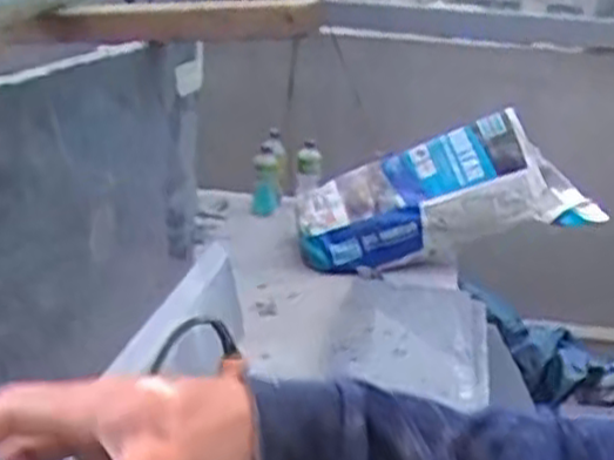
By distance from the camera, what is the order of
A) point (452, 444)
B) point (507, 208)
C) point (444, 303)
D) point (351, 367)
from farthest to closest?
1. point (507, 208)
2. point (444, 303)
3. point (351, 367)
4. point (452, 444)

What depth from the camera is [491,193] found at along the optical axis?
1.546 metres

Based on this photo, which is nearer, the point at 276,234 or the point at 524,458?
the point at 524,458

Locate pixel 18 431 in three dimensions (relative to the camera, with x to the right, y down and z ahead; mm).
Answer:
(-122, 85, 374)

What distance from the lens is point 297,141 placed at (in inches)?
79.24

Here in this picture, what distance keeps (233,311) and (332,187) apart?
0.430m

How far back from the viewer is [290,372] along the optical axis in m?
1.257

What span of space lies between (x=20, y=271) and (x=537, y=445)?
1.651ft

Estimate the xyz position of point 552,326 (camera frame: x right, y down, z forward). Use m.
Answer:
(0.604, 0.239, 2.137)

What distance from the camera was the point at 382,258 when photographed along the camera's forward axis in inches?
61.81

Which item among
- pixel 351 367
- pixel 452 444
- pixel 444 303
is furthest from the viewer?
pixel 444 303

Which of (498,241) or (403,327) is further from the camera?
(498,241)

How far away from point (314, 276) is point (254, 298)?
0.145m

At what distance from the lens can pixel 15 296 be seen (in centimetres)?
75.7

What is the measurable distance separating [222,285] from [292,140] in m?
0.804

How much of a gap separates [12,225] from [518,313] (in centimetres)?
159.5

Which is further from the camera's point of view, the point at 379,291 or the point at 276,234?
the point at 276,234

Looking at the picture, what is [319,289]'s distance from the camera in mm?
1510

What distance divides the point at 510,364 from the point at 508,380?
0.126ft

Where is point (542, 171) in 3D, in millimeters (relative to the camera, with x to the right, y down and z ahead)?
(433, -107, 1594)

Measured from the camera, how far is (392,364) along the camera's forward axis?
1.234 m

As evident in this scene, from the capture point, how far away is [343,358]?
1.256m

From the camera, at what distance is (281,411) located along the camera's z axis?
14.40 inches
